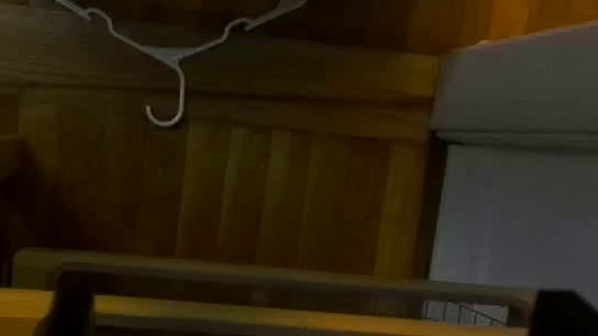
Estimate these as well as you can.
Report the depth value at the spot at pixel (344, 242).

approximately 119.8cm

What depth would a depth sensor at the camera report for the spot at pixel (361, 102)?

approximately 119.9cm

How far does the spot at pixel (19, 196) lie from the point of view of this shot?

approximately 108.8cm

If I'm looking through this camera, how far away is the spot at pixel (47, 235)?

approximately 110.4cm

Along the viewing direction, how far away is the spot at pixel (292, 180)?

approximately 117.9cm

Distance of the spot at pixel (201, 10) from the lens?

approximately 112.8cm

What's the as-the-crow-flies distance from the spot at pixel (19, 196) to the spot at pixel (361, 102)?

approximately 50.5cm

